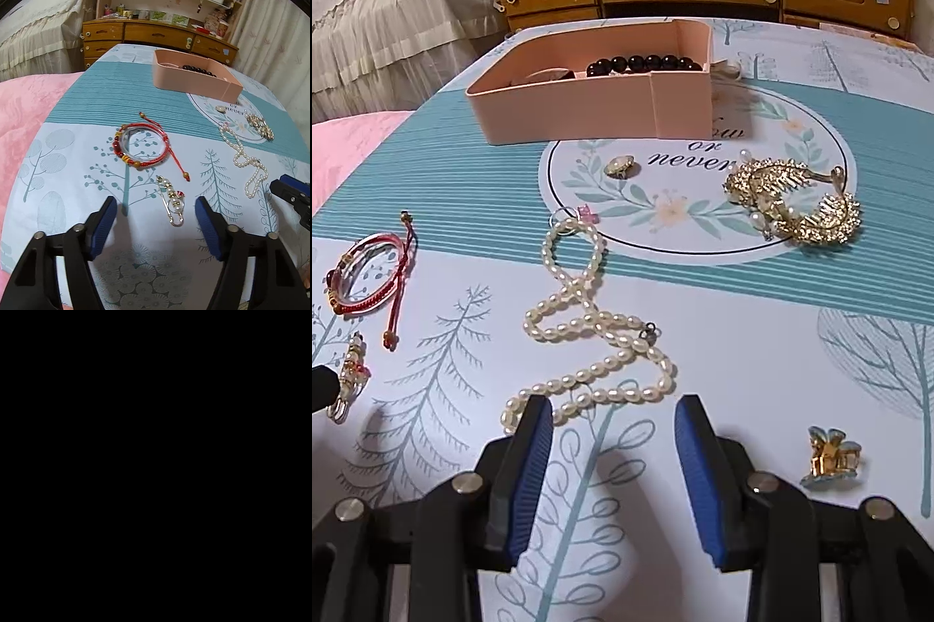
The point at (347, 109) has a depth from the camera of 136.5 cm.
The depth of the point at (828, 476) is 11.5 cm.
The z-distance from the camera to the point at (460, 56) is 105.7 cm.
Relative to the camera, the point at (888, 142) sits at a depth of 22.3 cm.
